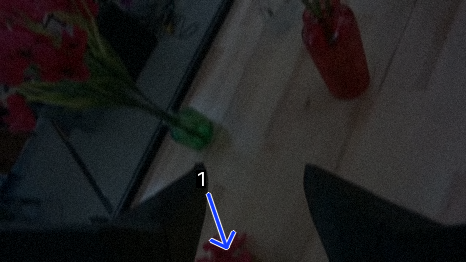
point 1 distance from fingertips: 0.232 metres
